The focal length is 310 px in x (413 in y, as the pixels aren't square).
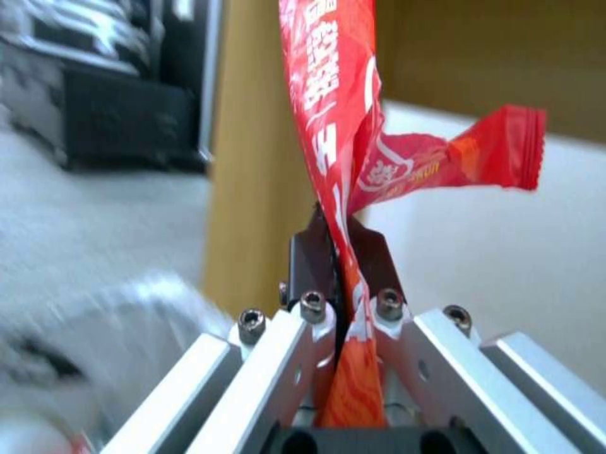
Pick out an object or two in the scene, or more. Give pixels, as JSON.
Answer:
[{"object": "red wrapper", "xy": [344, 127]}]

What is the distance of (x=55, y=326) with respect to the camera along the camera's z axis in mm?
245

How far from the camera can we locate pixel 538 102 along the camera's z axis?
37.6 centimetres

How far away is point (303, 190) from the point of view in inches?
16.97

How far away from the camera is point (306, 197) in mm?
438
